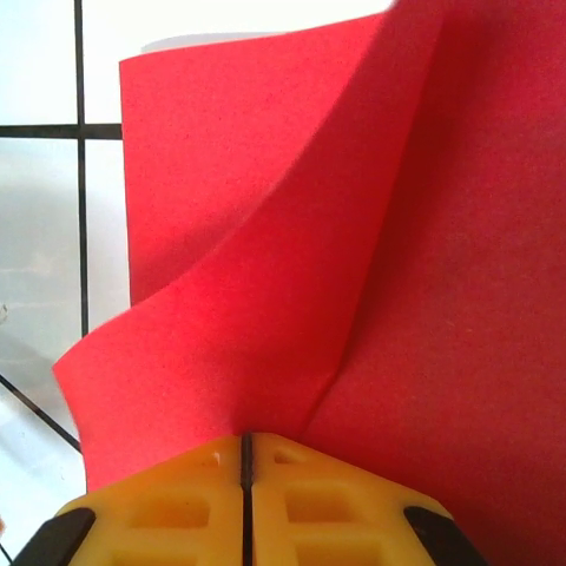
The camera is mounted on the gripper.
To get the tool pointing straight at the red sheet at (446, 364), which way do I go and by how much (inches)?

The move is 1.1 inches to the right and 1.3 inches up.

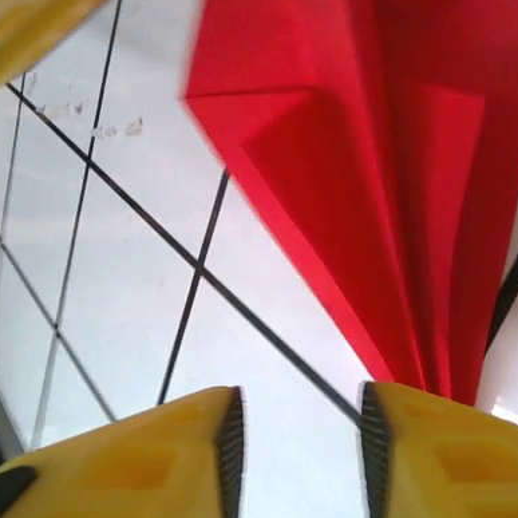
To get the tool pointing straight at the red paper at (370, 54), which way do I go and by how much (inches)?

The move is 0.7 inches to the right and 2.0 inches up.

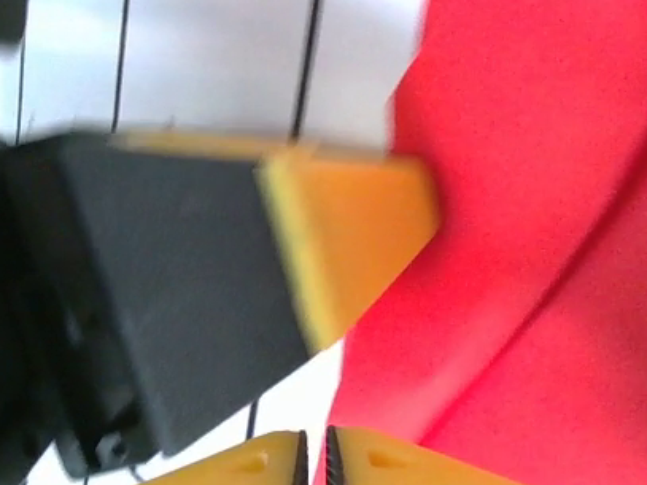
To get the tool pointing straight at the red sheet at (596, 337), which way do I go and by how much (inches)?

The move is 1.9 inches to the right and 0.2 inches up.

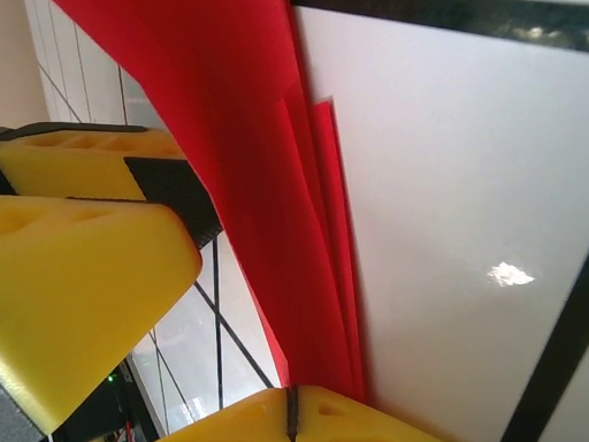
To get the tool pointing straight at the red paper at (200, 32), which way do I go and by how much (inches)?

The move is 0.7 inches to the left and 2.8 inches up.

